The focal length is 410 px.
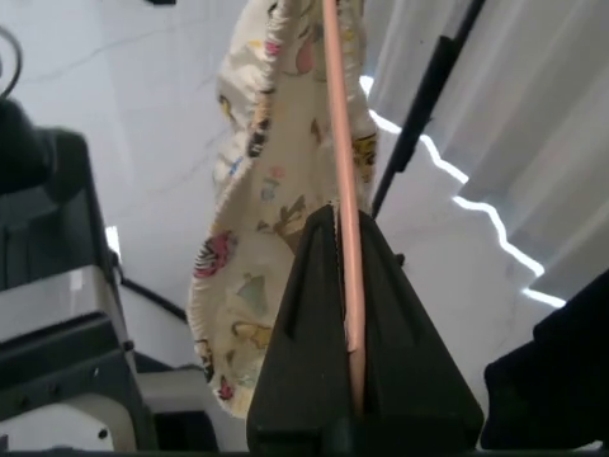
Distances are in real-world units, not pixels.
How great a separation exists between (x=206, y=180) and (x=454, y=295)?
85.1cm

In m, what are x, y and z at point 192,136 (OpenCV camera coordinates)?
(-0.392, -0.321, 1.429)

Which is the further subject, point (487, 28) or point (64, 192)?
point (487, 28)

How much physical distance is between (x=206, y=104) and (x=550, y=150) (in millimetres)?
1153

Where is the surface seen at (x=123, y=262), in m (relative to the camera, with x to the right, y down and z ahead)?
(-0.497, 0.093, 1.122)

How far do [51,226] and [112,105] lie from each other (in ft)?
3.96

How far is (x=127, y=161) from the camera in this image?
1312mm

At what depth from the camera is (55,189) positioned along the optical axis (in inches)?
16.89

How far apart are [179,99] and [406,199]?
35.87 inches

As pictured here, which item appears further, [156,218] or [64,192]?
[156,218]

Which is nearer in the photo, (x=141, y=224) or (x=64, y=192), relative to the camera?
(x=64, y=192)

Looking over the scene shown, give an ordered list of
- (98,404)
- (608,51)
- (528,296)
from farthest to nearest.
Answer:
(528,296), (608,51), (98,404)

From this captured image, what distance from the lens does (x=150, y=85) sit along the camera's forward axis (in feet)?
5.05

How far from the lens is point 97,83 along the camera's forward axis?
151.1 cm

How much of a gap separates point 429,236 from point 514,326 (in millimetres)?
360

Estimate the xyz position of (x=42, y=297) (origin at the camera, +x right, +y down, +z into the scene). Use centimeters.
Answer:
(-24.0, 6.3, 37.0)

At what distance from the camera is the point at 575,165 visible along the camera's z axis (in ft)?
3.47

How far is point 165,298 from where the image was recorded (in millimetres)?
1081

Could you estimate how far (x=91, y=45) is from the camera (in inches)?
64.69

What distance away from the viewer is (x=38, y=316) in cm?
36.1

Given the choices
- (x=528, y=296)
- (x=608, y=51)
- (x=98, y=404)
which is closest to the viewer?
(x=98, y=404)

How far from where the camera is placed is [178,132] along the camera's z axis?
4.666 ft

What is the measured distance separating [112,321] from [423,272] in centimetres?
102.9
